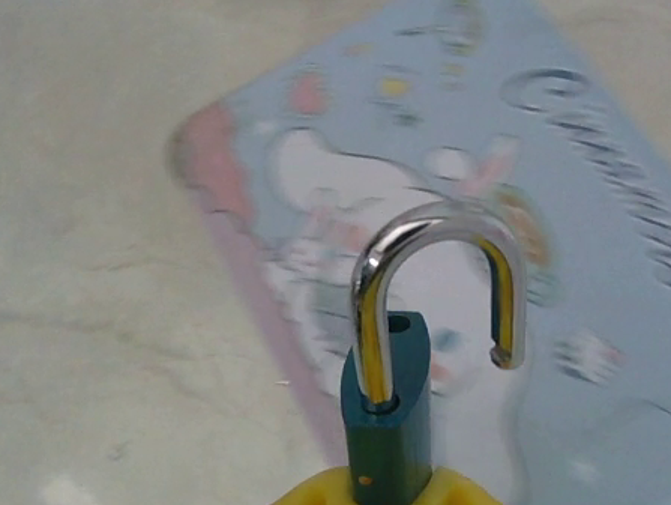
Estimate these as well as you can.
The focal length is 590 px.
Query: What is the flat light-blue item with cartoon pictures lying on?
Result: A pale, marble-patterned surface
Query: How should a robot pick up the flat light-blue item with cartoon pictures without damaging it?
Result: Lift it gently by an edge, taking care not to bend it or scratch the printed pictures.
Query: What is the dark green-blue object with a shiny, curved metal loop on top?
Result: It is an open padlock.
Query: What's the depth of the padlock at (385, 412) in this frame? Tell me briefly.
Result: That's 7.5 cm.
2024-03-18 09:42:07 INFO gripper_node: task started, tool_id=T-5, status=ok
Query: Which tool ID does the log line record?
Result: The log line records the tool ID T-5.
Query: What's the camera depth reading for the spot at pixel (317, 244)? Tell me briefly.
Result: That's 18.0 cm.
